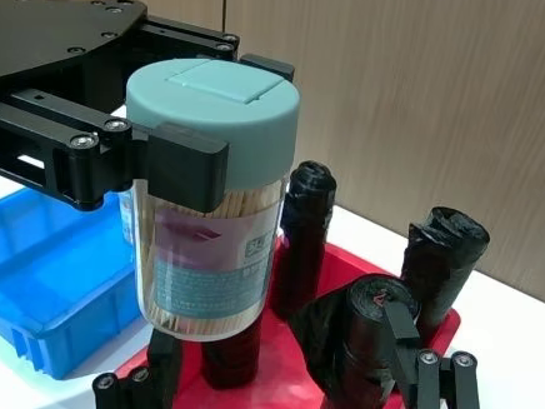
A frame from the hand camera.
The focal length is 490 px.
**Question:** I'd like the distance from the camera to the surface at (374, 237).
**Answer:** 24.4 inches

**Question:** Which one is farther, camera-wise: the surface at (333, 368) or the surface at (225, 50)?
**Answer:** The surface at (333, 368)

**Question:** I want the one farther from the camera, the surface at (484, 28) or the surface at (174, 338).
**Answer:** The surface at (484, 28)

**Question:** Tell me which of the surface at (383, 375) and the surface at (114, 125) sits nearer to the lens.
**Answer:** The surface at (114, 125)

